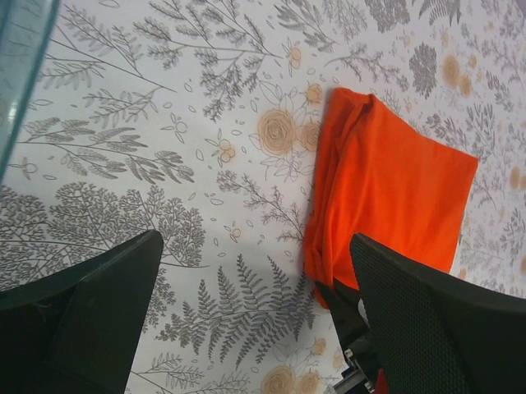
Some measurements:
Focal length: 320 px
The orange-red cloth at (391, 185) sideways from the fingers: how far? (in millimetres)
135 to the right
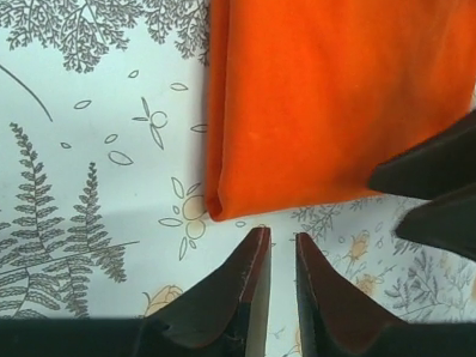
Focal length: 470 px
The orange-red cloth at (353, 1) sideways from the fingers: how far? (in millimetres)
33 to the right
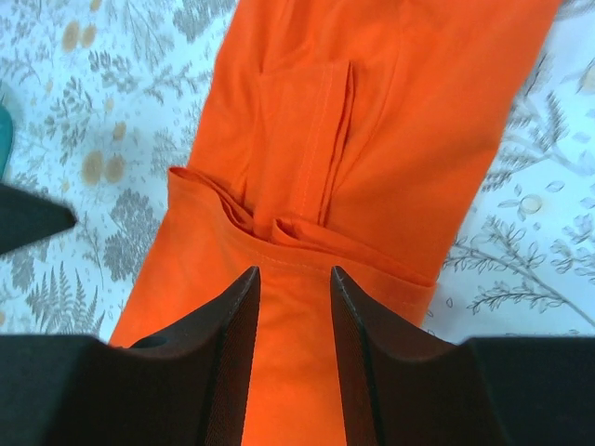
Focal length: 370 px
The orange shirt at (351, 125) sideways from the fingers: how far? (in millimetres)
35 to the right
